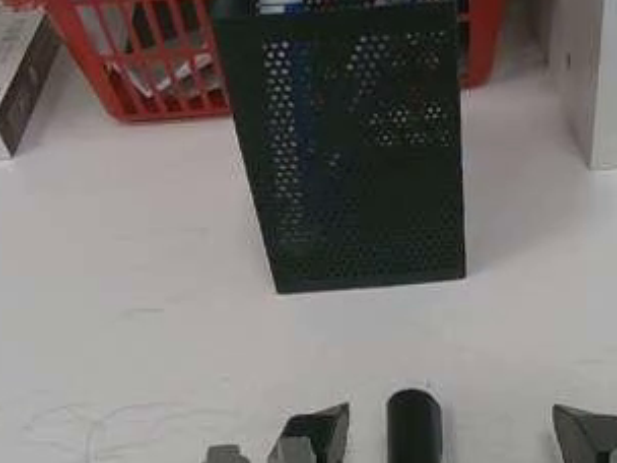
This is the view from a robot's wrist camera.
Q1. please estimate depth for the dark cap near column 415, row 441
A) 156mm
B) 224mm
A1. B

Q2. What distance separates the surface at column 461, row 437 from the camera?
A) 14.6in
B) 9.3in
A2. B

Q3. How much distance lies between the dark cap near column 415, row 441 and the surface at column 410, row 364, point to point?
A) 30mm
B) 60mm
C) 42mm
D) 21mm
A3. C

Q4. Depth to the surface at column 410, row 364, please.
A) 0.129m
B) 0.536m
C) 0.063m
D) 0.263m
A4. D

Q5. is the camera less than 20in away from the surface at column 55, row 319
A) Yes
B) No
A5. A

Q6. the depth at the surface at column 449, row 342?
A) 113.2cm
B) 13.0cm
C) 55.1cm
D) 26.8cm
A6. D

